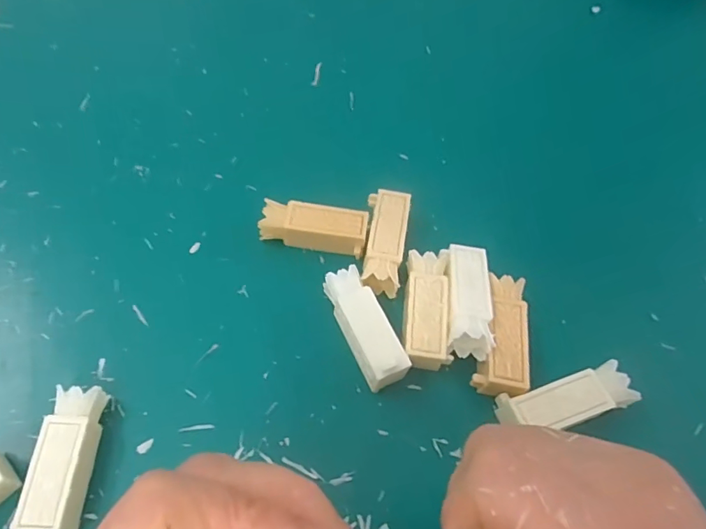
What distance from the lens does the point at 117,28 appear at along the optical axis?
0.38 meters

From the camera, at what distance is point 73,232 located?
27.7 centimetres

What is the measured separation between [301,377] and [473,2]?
35.6 centimetres

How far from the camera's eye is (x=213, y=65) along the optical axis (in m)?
0.36

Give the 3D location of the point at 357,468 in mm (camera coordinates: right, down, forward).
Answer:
(2, 95, 229)

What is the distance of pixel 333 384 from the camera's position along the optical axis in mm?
249

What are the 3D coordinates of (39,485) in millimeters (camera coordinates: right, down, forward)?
(-131, 92, 193)

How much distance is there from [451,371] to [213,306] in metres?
0.13

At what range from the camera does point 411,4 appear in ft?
1.38

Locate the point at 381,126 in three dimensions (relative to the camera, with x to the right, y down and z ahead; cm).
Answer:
(1.9, -9.7, 34.7)

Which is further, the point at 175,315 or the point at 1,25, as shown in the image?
the point at 1,25

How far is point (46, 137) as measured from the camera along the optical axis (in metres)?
0.31

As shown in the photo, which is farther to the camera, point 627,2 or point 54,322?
point 627,2

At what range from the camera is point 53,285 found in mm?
259

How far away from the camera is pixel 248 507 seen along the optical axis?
0.327ft

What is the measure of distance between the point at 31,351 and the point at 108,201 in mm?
100

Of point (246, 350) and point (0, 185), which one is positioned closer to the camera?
point (246, 350)

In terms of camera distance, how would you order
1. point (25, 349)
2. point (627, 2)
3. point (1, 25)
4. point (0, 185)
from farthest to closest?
point (627, 2), point (1, 25), point (0, 185), point (25, 349)

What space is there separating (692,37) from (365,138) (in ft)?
0.97

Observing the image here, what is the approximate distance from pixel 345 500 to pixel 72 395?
0.437 feet

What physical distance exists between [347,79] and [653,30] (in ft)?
0.86

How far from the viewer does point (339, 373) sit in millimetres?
251

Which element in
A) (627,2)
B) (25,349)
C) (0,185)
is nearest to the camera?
(25,349)
